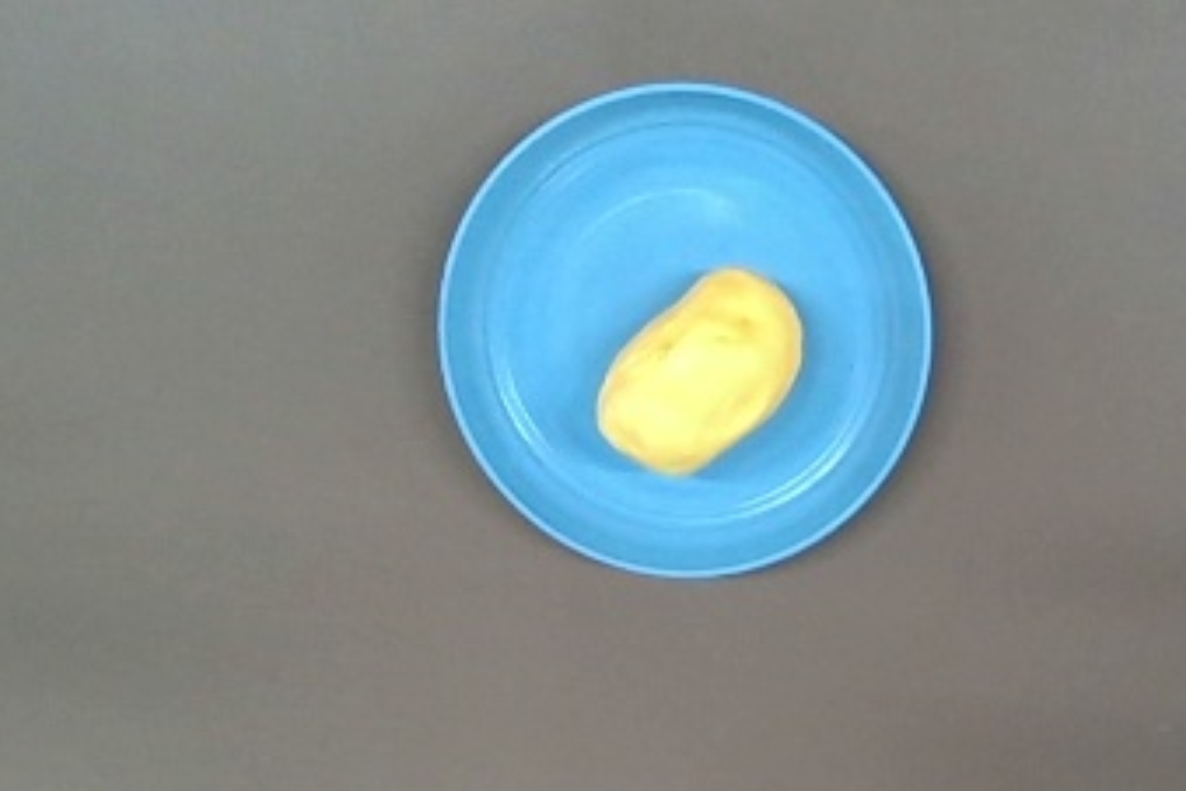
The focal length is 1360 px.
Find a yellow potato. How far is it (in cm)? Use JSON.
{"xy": [708, 369], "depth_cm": 52.1}
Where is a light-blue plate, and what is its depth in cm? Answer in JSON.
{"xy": [645, 190], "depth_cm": 54.9}
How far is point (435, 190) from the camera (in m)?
0.55
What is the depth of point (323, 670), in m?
0.61
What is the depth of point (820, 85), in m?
0.54
